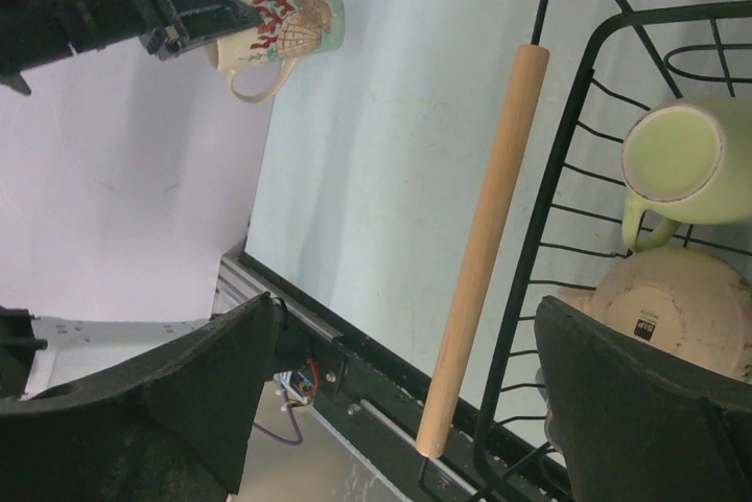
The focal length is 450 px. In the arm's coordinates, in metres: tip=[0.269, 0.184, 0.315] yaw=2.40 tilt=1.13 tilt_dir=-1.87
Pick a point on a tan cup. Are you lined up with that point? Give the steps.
Tan cup: at (674, 298)
Where the gripper would land, going straight down: (607, 291)
Error right in the picture ≈ 0.039 m
Error up in the picture ≈ -0.003 m
Picture right, in the arm's axes = (cos(yaw), sin(yaw)) = (cos(2.40), sin(2.40)) = (-0.737, 0.675)
Picture up, in the arm's axes = (-sin(yaw), cos(yaw)) = (-0.675, -0.737)
Move = error right × picture right + error up × picture up = 0.039 × (-0.737, 0.675) + (-0.003) × (-0.675, -0.737) = (-0.027, 0.029) m
Target = tip + move = (0.269, 0.184) + (-0.027, 0.029) = (0.242, 0.213) m
Length of the move = √((-0.027)² + 0.029²) = 0.040 m
Lined up (within 0.02 m)? 0.040 ≥ 0.02, so no
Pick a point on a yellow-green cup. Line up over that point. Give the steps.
Yellow-green cup: at (713, 162)
Where the gripper would land, going straight down: (607, 291)
Error right in the picture ≈ 0.065 m
Error up in the picture ≈ 0.069 m
Picture right, in the arm's axes = (cos(yaw), sin(yaw)) = (cos(2.40), sin(2.40)) = (-0.737, 0.675)
Picture up, in the arm's axes = (-sin(yaw), cos(yaw)) = (-0.675, -0.737)
Move = error right × picture right + error up × picture up = 0.065 × (-0.737, 0.675) + 0.069 × (-0.675, -0.737) = (-0.094, -0.007) m
Target = tip + move = (0.269, 0.184) + (-0.094, -0.007) = (0.175, 0.177) m
Length of the move = √((-0.094)² + (-0.007)²) = 0.094 m
Lined up already (within 0.02 m)? 0.094 ≥ 0.02, so no
